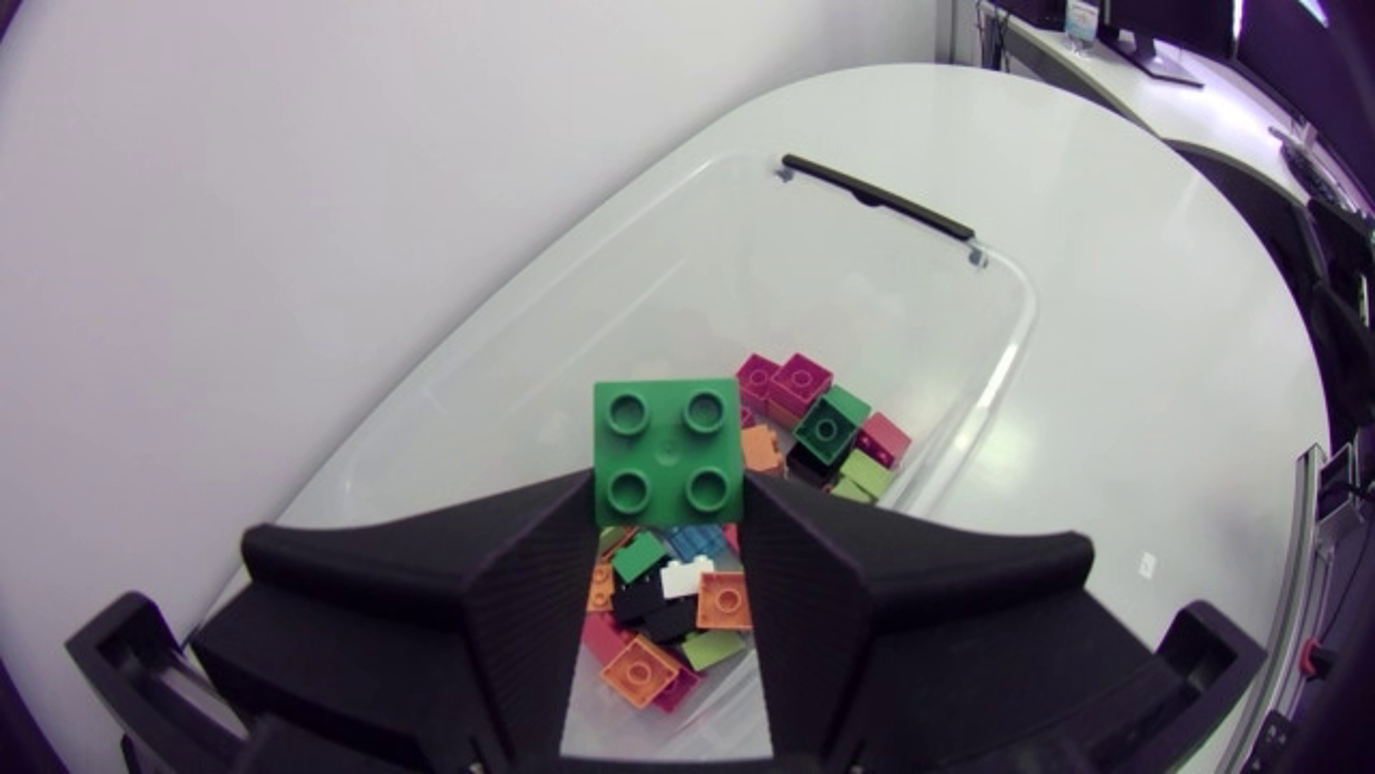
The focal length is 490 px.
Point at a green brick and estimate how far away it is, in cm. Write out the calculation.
Position in the image: (669, 448)
Edges: (668, 379), (668, 529)
Size in the image = 529 − 379 = 150 px
Physical size ≈ 3.2 cm
Depth = focal length × physical size ÷ size in the image = 490 × 3.2 ÷ 150 = 10.5 cm
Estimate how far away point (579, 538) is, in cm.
8.7
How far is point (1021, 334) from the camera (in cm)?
14.9
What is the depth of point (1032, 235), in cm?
38.8
